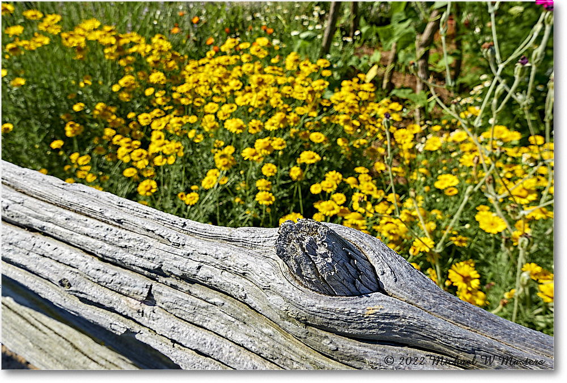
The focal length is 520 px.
Find the depth of the point at <103, 241>. Reply in plain English. Roughly 43.9 centimeters.
Roughly how far is the dark knot in wood seen at <325, 260> from the point at <204, 268> in the actual scene? Reply in plain English. About 10.0 centimeters.
distance from camera to the dark knot in wood? Reply in plain English. That's 37.5 centimeters.
